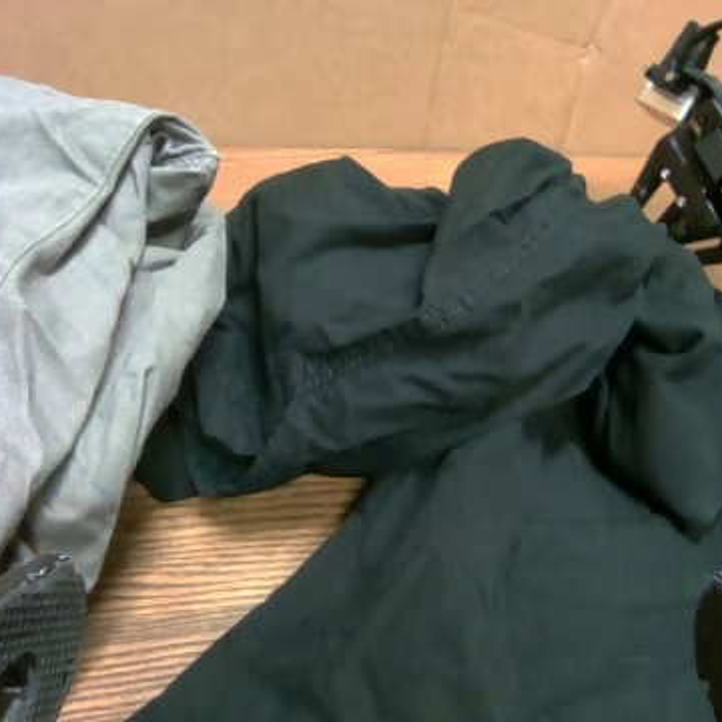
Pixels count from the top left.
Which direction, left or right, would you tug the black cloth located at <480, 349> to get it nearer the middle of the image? left
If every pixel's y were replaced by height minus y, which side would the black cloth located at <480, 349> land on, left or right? right
